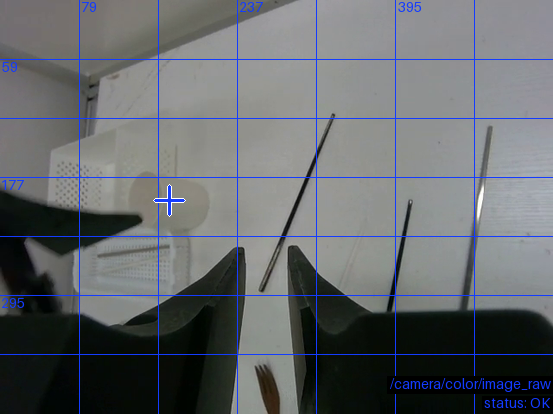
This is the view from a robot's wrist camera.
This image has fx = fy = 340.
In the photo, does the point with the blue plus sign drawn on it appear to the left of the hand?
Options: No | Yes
Yes
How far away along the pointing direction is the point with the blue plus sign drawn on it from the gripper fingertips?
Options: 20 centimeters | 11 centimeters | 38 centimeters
20 centimeters
